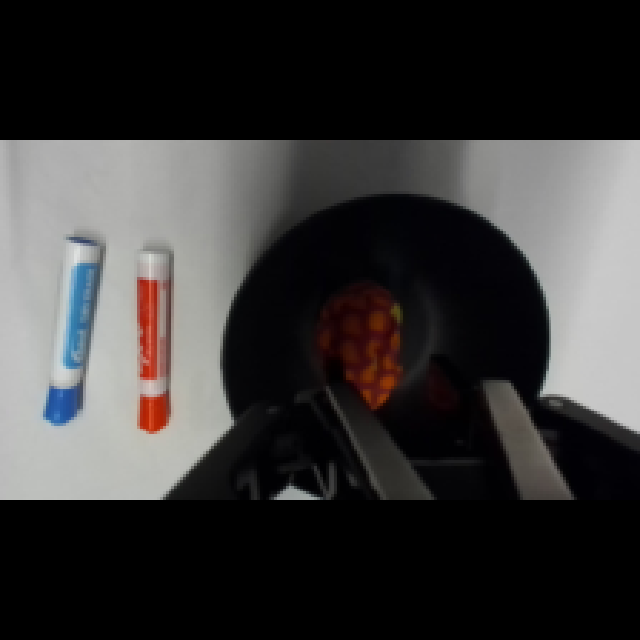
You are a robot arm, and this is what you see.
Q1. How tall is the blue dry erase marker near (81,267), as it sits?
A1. 0.016 m

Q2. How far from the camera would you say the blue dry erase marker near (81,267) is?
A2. 0.200 m

